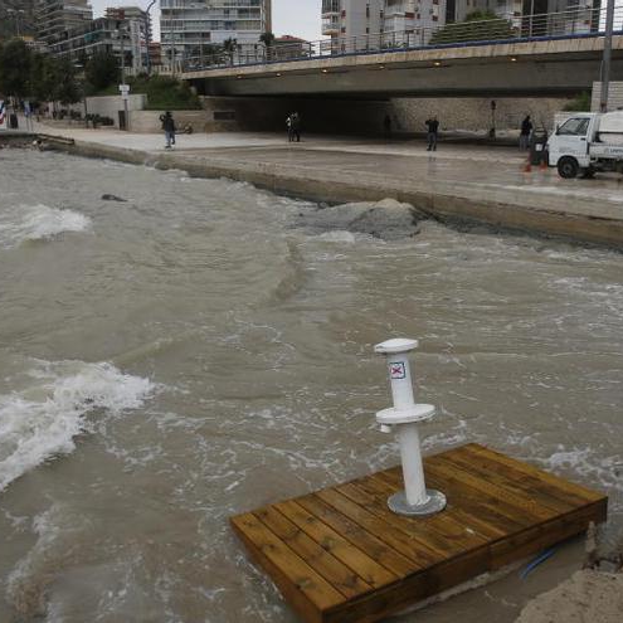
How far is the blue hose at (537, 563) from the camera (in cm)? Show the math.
Edges: (521, 576), (554, 548)
Actual span ≈ 27.1 cm
Apparent span = √((554 − 521)² + (576 − 548)²) = 43 px
Focal length ≈ 690 px
Depth = focal length × actual span ÷ apparent span = 690 × 27.1 ÷ 43 = 434.9 cm
